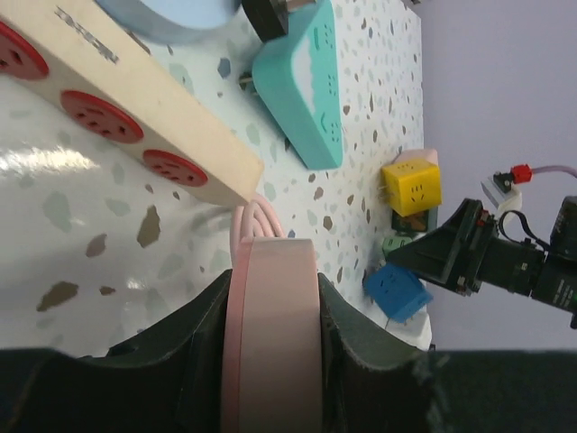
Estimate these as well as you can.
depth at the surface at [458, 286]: 40.4 centimeters.
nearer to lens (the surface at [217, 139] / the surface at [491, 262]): The surface at [217, 139].
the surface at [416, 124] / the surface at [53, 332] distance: 63.9 centimeters.
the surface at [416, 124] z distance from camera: 65.4 centimeters.
